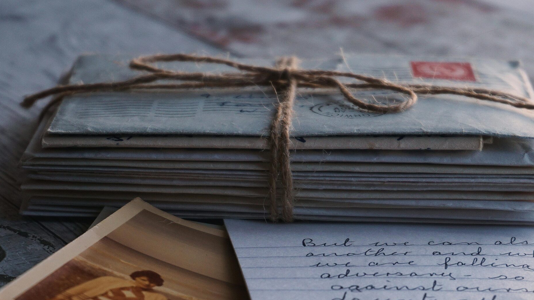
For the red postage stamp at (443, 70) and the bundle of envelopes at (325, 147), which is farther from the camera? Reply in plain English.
Of the red postage stamp at (443, 70) and the bundle of envelopes at (325, 147), the more remote from the camera is the red postage stamp.
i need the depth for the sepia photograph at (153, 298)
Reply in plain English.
The camera sees the sepia photograph at (153, 298) at a depth of 24.1 cm.
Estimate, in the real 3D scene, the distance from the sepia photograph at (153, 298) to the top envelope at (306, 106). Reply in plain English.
Going straight from the sepia photograph at (153, 298) to the top envelope at (306, 106) covers 8.8 cm.
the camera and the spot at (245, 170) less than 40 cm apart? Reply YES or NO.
YES.
